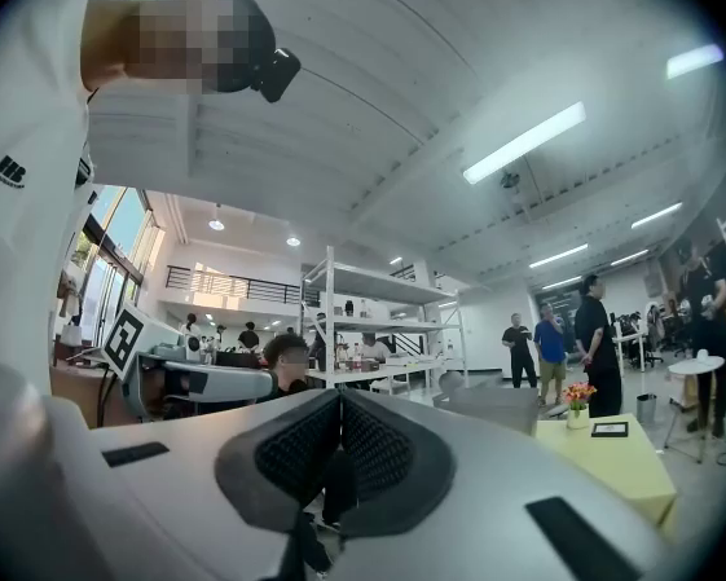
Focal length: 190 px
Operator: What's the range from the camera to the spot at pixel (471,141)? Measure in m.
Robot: 1.51
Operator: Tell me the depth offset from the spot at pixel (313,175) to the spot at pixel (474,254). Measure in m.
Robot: 1.94
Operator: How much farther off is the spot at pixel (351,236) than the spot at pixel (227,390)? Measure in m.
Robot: 2.54
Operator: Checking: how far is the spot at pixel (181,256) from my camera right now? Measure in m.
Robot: 5.62
